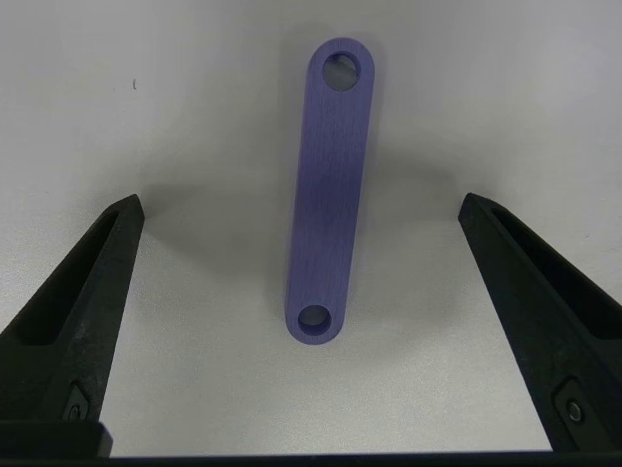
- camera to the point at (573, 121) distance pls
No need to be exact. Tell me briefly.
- Depth: 5 inches.
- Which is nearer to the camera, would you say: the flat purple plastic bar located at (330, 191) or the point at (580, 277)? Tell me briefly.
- The closer one is the point at (580, 277).
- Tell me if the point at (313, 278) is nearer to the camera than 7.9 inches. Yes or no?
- Yes.
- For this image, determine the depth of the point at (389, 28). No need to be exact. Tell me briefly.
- Depth: 5 inches.
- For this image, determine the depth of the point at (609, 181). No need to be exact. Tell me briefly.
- Around 5 inches.
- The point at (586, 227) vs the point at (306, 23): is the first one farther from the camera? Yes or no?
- Yes.
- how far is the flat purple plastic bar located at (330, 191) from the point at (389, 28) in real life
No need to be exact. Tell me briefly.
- About 2 inches, straight-line.
